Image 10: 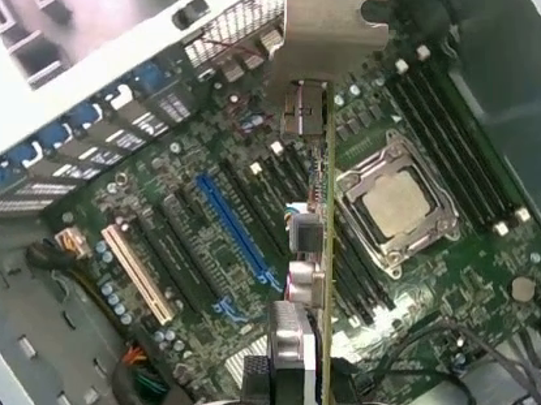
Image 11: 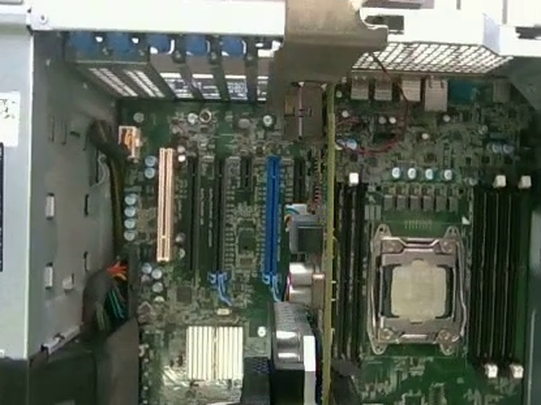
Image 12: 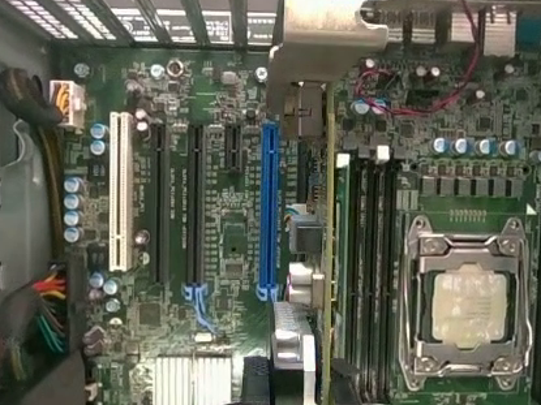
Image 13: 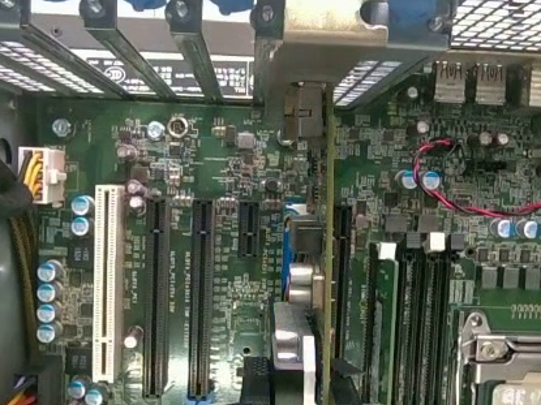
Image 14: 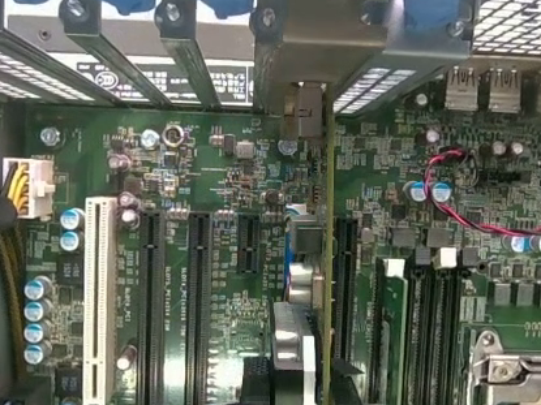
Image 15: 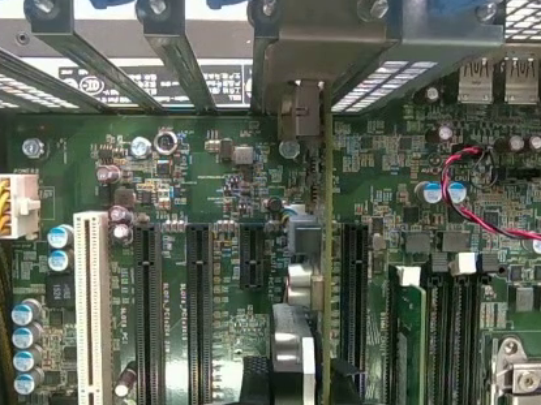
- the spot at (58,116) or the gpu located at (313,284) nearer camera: The gpu located at (313,284).
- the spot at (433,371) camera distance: 0.210 m.
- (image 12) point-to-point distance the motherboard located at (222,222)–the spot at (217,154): 0.038 m.
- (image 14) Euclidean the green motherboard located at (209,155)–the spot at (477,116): 0.116 m.
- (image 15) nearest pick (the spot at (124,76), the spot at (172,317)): The spot at (124,76).
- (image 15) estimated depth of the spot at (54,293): 0.198 m.
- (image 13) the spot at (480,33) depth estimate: 0.178 m.
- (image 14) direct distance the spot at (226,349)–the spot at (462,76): 0.149 m.
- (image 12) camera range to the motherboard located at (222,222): 0.290 m.
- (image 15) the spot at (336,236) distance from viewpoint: 0.205 m.
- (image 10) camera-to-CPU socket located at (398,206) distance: 0.397 m.
